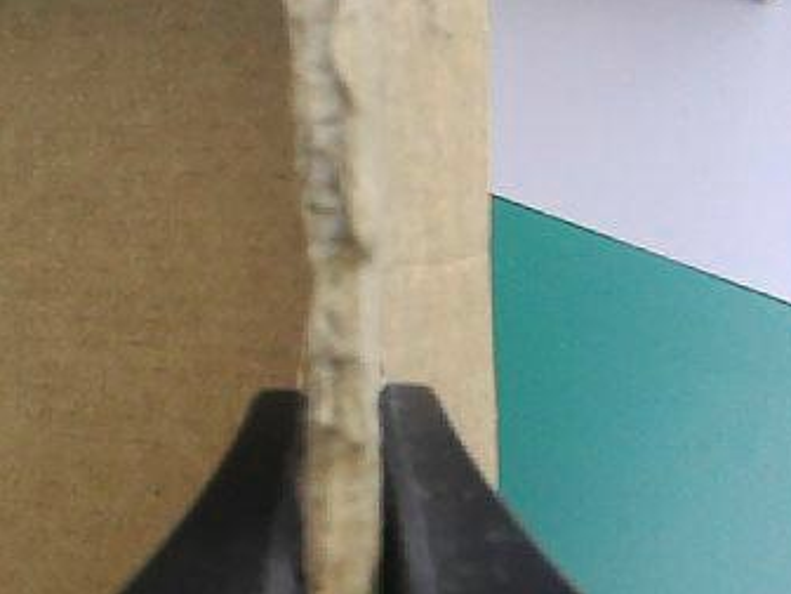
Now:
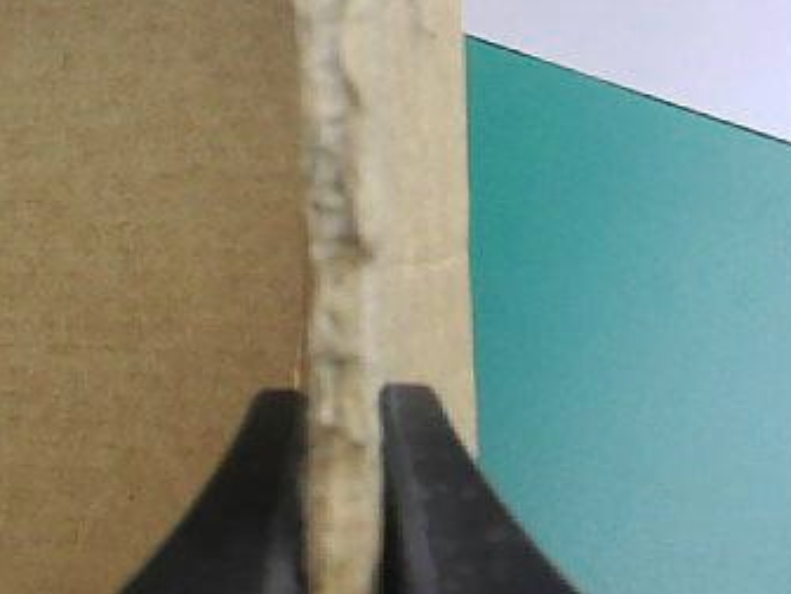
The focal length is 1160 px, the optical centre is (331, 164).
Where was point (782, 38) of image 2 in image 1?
out of view
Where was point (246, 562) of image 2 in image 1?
on the gripper
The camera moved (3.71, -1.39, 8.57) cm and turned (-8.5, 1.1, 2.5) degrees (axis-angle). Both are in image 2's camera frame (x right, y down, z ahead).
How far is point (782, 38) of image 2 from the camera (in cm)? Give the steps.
In image 1: out of view, so can't triangulate
Estimated depth ≈ 164.6 cm
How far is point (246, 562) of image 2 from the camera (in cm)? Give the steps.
In image 1: it moves with the camera, so can't triangulate
Estimated depth ≈ 8.4 cm
